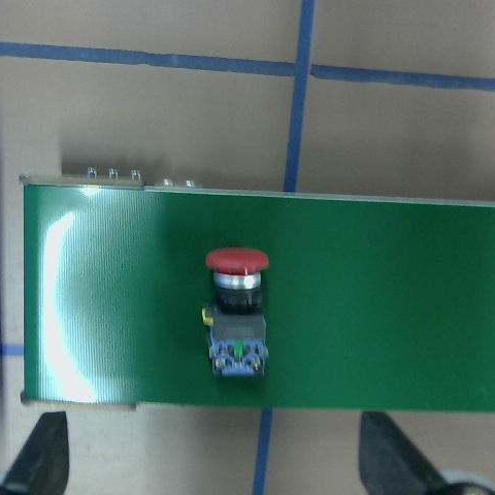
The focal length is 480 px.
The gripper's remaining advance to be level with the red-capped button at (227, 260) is 15.2 cm.
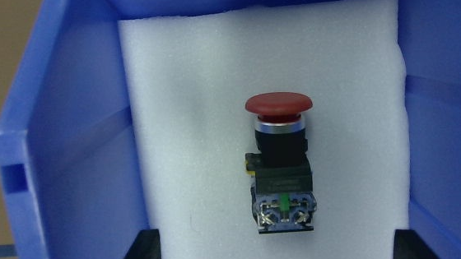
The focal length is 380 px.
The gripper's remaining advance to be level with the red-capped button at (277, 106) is 5.1 cm.
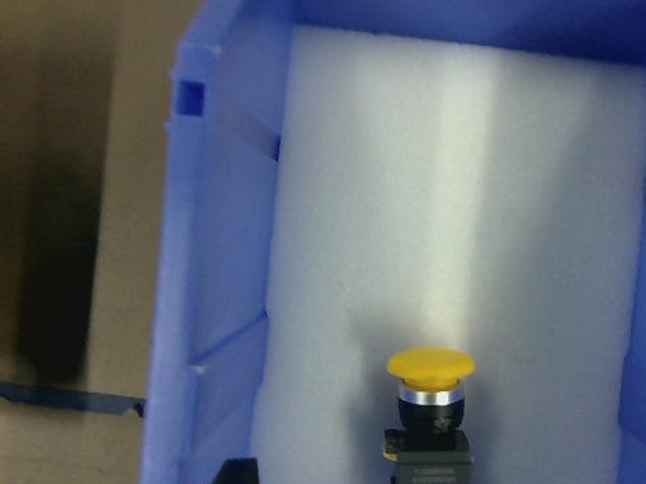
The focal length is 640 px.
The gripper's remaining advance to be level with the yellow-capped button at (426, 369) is 11.9 cm.
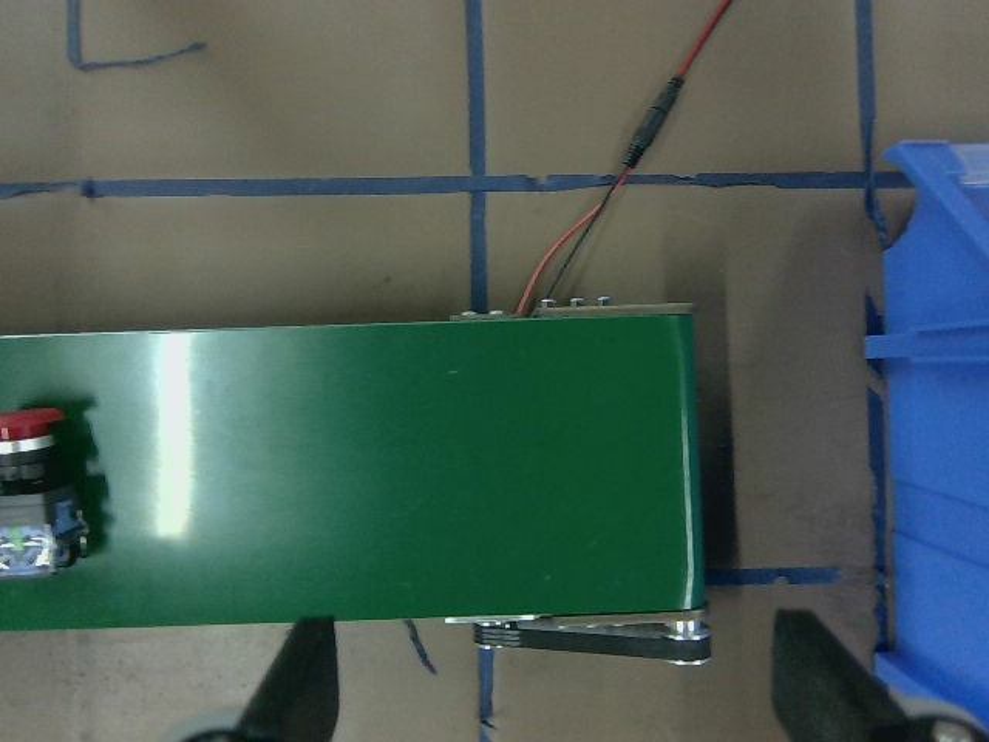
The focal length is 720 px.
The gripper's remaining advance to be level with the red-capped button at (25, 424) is 18.6 cm.
